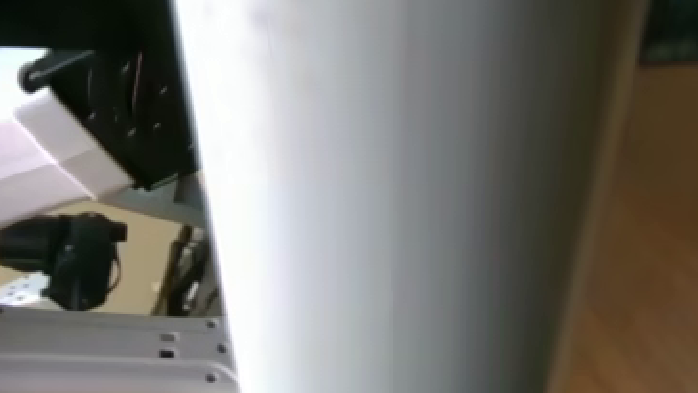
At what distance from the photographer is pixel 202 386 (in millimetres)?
343

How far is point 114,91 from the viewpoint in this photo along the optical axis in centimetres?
20.8

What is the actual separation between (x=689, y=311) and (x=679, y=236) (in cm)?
4.3

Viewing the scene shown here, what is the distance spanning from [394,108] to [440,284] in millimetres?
16

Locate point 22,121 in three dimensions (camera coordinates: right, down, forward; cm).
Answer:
(-10.8, -2.5, 21.4)

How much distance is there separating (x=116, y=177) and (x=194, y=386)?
15.6 centimetres

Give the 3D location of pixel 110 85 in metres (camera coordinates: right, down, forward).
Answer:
(-0.077, -0.036, 0.206)

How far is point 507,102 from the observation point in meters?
0.05

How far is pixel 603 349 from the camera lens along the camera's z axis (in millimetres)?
379

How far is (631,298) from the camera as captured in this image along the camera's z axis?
369 millimetres

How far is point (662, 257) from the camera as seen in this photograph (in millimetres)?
356

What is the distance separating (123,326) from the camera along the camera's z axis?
0.35 meters

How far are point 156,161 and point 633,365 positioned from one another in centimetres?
28.9

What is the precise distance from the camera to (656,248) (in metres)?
0.36

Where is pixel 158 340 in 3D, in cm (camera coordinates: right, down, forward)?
(-10.3, 7.8, 35.1)

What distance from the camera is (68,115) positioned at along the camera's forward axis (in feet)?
0.70

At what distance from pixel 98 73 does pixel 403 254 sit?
0.18 metres
